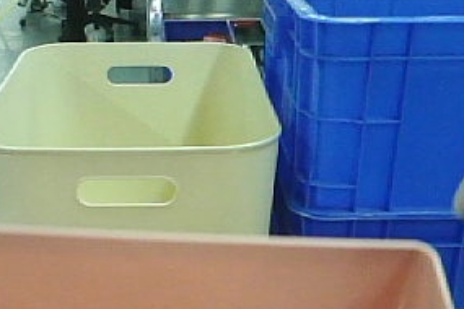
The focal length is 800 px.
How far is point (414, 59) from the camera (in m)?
0.610
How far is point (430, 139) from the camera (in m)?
0.640
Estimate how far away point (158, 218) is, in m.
0.639
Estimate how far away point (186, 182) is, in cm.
62.2
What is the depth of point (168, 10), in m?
3.187
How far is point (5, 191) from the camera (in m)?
0.628
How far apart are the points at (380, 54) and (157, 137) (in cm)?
40.7
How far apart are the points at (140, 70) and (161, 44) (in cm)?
3.9
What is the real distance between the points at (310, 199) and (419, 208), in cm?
8.9
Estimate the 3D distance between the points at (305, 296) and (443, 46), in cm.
23.8
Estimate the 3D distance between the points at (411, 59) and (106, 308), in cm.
29.9
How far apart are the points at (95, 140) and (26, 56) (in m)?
0.130
